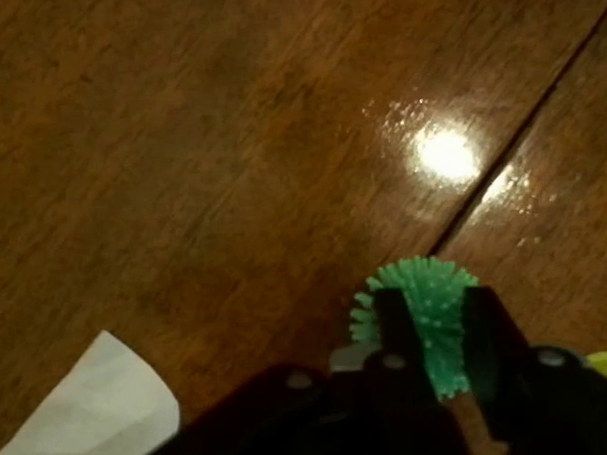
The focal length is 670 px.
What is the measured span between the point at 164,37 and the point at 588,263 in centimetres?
14.1

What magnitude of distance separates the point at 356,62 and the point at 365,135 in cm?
2.2

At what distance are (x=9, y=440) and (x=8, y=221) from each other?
60mm

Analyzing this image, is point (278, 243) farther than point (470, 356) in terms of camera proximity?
Yes

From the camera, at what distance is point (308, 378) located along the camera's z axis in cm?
11.9

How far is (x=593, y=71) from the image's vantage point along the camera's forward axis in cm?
20.5

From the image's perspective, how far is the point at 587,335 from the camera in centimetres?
19.6

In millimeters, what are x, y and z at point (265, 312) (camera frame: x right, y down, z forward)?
(-11, 24, 190)

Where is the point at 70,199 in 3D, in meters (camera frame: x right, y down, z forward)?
(-0.065, -0.008, 0.189)

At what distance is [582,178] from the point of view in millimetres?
201

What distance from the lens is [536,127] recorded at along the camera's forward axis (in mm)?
202

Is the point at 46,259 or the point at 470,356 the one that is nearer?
the point at 470,356

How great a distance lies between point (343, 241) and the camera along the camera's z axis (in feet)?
0.636

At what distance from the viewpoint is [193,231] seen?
191 millimetres

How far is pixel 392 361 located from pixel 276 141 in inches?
3.50

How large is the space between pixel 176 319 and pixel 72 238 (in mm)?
36

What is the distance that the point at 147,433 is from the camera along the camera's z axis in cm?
18.2

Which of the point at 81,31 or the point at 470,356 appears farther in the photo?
the point at 81,31

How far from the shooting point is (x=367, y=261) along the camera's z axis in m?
0.194

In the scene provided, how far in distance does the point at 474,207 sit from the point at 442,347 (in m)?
0.048

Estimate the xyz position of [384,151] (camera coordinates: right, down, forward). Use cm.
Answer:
(2.4, -2.2, 19.7)
